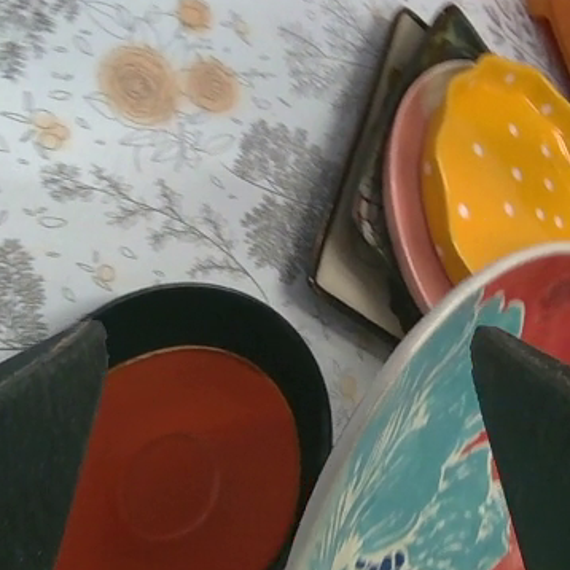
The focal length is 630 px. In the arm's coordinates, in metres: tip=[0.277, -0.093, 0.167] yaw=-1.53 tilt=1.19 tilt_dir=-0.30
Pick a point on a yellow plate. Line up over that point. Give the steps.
Yellow plate: at (516, 175)
Going straight down, the gripper lands at: (64, 356)
Offset right in the picture ≈ 0.261 m
Offset up in the picture ≈ 0.121 m
Picture right, in the arm's axes = (cos(yaw), sin(yaw)) = (cos(-1.53), sin(-1.53)) = (0.041, -0.999)
Picture up, in the arm's axes = (-sin(yaw), cos(yaw)) = (0.999, 0.041)
Move = offset right × picture right + offset up × picture up = 0.261 × (0.041, -0.999) + 0.121 × (0.999, 0.041) = (0.132, -0.256) m
Goal = tip + move = (0.277, -0.093) + (0.132, -0.256) = (0.409, -0.349) m
Length of the move = √(0.132² + (-0.256)²) = 0.288 m
Lined up to begin with (within 0.02 m)? 0.288 ≥ 0.02, so no
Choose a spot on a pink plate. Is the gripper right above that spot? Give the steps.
Pink plate: at (421, 265)
Going straight down, the gripper lands at: (64, 356)
Offset right in the picture ≈ 0.170 m
Offset up in the picture ≈ 0.052 m
Picture right, in the arm's axes = (cos(yaw), sin(yaw)) = (cos(-1.53), sin(-1.53)) = (0.041, -0.999)
Picture up, in the arm's axes = (-sin(yaw), cos(yaw)) = (0.999, 0.041)
Move = offset right × picture right + offset up × picture up = 0.170 × (0.041, -0.999) + 0.052 × (0.999, 0.041) = (0.059, -0.168) m
Goal = tip + move = (0.277, -0.093) + (0.059, -0.168) = (0.336, -0.261) m
Length of the move = √(0.059² + (-0.168)²) = 0.178 m
Lined up (within 0.02 m)? 0.178 ≥ 0.02, so no
